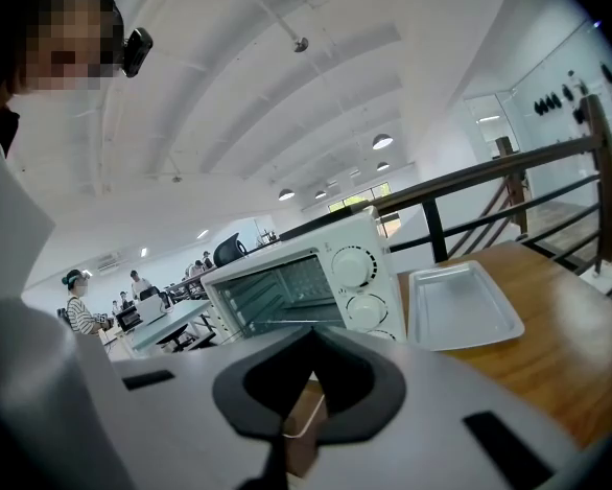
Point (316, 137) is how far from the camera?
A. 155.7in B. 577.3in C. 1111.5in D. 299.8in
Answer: A
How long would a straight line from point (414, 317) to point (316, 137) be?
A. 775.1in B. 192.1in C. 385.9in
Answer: B
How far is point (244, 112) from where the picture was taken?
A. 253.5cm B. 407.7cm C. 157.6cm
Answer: A
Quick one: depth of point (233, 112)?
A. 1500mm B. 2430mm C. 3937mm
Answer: B
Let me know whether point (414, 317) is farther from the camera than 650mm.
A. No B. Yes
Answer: A
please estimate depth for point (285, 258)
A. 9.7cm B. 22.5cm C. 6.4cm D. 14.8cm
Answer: B
